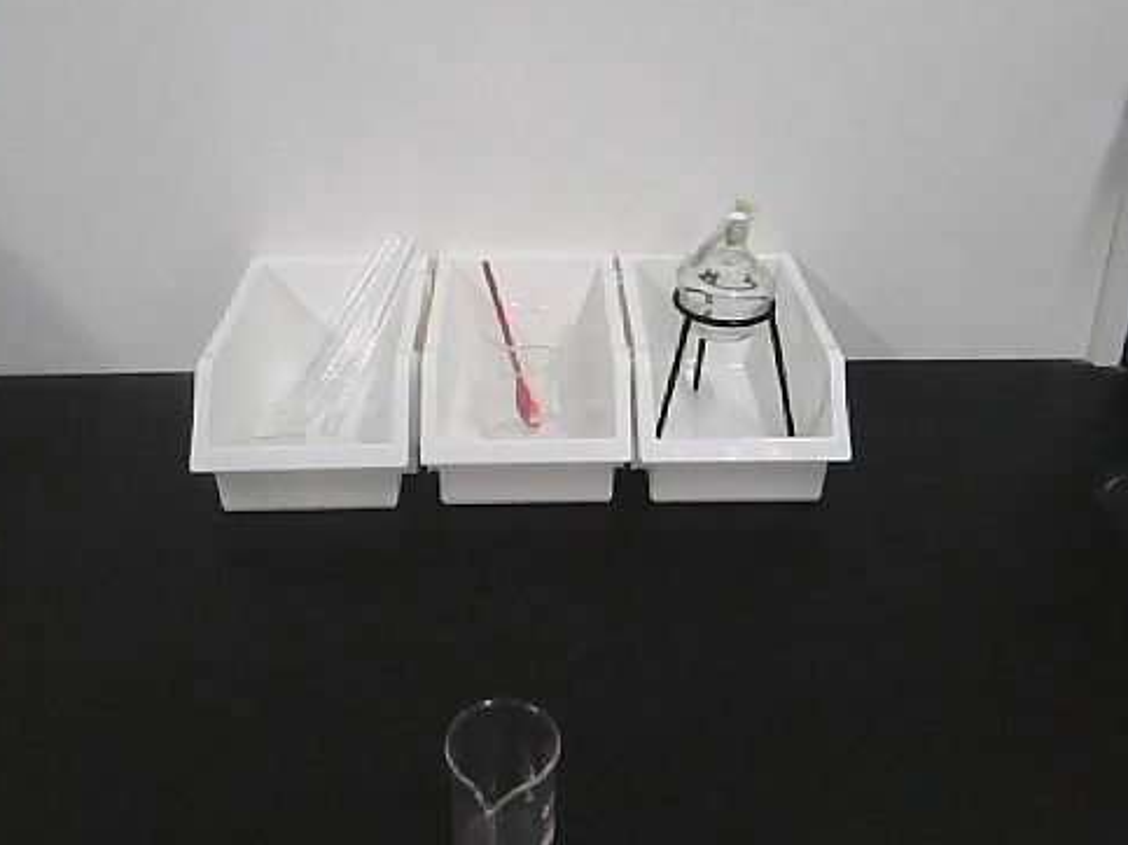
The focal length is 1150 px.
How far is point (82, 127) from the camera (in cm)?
96.2
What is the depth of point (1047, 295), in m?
1.056
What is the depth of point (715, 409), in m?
0.988
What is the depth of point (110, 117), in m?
0.960
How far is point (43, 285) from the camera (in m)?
1.019
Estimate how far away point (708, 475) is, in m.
0.850
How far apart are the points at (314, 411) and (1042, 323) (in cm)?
66.7
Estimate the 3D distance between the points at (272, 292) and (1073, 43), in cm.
71.2
